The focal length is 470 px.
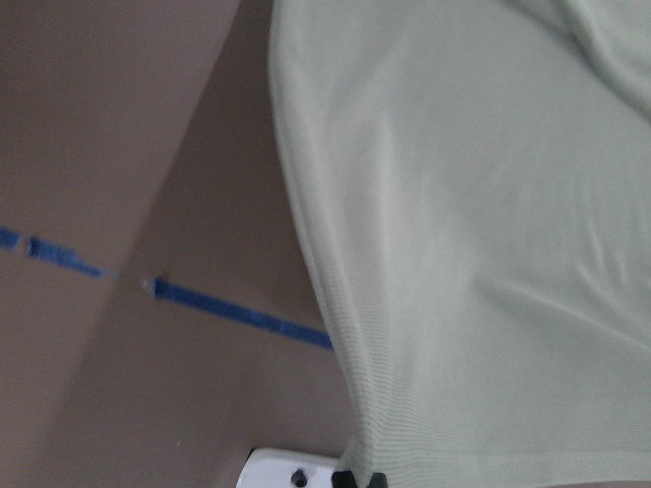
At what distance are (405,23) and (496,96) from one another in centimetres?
9.2

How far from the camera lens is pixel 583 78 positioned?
38.9 cm

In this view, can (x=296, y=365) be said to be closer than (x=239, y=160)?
No

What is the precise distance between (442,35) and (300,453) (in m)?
0.317

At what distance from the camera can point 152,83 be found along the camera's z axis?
276mm

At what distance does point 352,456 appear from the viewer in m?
0.181

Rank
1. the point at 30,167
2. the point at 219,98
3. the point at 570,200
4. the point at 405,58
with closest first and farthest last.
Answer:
the point at 30,167 < the point at 219,98 < the point at 405,58 < the point at 570,200

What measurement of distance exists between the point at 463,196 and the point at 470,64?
3.82 inches

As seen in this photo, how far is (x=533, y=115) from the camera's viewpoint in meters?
0.376

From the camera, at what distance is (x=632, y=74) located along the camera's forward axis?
0.407 m

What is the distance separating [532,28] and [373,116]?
153 mm

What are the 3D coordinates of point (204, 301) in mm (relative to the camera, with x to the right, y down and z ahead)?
(-78, 35, 303)

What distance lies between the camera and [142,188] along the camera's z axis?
0.924ft

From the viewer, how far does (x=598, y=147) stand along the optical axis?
405 mm

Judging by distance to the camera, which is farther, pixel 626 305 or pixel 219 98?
pixel 626 305

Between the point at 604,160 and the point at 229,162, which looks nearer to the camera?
the point at 229,162

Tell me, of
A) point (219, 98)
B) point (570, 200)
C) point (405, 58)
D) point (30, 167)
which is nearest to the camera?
point (30, 167)

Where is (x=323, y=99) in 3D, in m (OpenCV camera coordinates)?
(-0.001, -0.098, 0.313)

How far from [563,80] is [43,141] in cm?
37.6

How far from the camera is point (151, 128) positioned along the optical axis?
0.915 feet

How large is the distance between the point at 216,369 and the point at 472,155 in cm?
24.3

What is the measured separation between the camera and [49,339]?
27.4 centimetres

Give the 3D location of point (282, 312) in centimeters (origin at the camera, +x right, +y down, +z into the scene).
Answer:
(-3.0, 4.5, 32.3)
